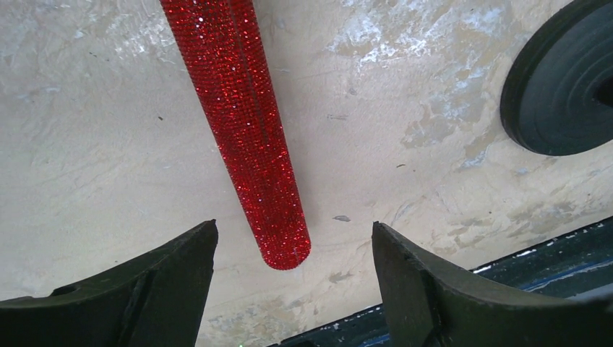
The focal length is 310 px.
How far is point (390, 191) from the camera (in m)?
0.246
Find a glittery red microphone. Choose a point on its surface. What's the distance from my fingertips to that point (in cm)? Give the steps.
Where the fingertips would meet: at (294, 227), depth ≈ 14.8 cm
Glittery red microphone: at (213, 24), depth ≈ 13.0 cm
Ahead = object depth - fingertip depth = 13.0 - 14.8 = -1.8 cm
Right of the fingertips ≈ -3.3 cm
Down from the fingertips ≈ -8.8 cm
Distance = √(ahead² + right² + down²) = √((-1.8)² + (-3.3)² + (-8.8)²) = 9.6 cm
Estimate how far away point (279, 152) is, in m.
0.177
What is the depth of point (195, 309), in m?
0.119
